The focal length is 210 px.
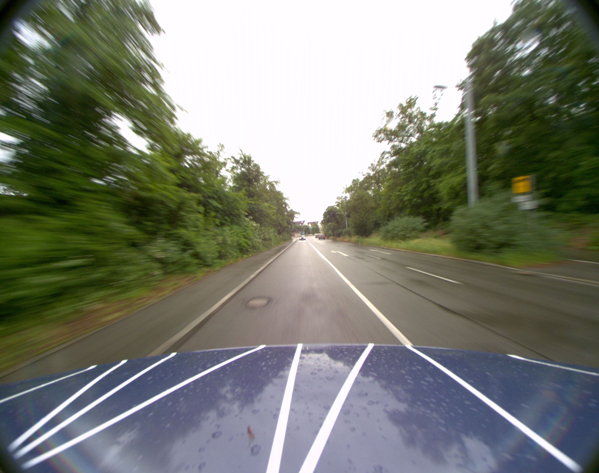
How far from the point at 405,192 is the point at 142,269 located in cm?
2920

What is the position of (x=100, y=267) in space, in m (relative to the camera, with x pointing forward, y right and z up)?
(5.35, -5.09, -0.74)

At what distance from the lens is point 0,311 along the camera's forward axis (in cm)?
283

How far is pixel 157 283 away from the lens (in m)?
5.42

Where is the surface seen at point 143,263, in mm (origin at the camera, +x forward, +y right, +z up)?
(6173, -4602, -733)

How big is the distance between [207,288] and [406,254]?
11.1m

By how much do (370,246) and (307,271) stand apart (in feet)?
40.5

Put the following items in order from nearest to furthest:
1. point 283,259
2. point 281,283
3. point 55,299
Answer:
point 55,299 → point 281,283 → point 283,259

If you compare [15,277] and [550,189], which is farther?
[550,189]

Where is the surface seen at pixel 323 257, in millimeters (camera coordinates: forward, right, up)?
(12550, 1347, -1131)

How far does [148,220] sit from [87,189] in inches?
81.5

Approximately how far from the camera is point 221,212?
14072 mm

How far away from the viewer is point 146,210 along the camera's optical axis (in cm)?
776

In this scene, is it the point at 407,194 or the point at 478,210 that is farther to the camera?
the point at 407,194

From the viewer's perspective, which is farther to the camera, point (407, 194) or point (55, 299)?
point (407, 194)

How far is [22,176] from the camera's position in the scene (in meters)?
4.75

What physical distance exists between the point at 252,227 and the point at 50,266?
14.6 metres

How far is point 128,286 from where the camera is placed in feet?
16.9

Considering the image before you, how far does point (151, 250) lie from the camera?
7128mm

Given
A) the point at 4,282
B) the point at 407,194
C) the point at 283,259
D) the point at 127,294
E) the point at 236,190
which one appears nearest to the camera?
the point at 4,282

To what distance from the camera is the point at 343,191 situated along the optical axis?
7815 centimetres

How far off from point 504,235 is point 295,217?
58.8m

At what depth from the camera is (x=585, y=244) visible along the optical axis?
9.81 meters
